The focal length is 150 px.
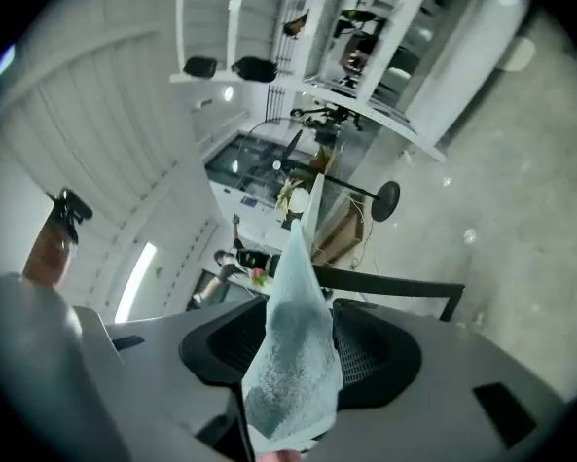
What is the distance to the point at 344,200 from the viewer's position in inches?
75.79

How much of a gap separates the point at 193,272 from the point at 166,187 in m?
2.15

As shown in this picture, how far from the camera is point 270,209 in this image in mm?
4137

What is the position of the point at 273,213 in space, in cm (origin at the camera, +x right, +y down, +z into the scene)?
(-40.8, -48.6, 407.6)

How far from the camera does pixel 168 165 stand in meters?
1.87

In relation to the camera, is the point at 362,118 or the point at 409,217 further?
the point at 362,118

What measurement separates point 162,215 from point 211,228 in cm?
155.8

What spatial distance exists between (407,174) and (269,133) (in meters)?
6.58

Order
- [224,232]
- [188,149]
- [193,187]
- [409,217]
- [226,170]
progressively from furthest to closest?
[226,170], [224,232], [193,187], [188,149], [409,217]

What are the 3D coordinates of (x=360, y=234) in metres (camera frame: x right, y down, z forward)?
(0.801, 0.046, 1.533)

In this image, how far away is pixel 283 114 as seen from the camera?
5558mm

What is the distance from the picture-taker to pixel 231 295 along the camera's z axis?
10.924 feet

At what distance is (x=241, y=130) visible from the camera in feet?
19.32

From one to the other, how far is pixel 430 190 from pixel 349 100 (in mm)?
755

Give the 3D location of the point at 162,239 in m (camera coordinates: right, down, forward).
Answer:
(-2.297, 0.167, 2.231)

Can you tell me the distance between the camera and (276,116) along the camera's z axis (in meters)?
5.73

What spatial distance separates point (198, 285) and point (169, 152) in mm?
3047

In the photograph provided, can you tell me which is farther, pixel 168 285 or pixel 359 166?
pixel 168 285

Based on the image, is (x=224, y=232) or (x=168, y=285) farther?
(x=224, y=232)

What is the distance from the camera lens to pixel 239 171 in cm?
509.2

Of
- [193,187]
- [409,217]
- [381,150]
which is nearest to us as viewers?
[409,217]

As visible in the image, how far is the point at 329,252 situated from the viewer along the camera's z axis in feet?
7.24

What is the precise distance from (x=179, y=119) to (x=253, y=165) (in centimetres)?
392.0
